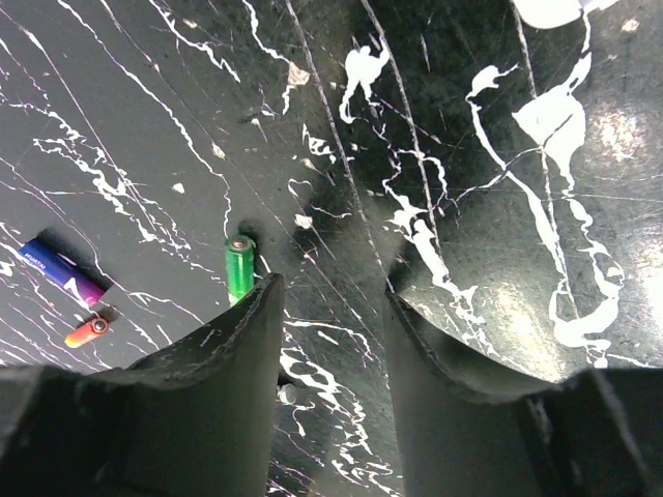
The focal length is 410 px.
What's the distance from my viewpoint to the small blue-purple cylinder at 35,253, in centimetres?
20 centimetres
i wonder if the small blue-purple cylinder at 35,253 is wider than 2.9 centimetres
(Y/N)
N
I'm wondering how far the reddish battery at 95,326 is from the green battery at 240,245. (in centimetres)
14 centimetres
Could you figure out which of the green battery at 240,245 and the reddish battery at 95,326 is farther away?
the reddish battery
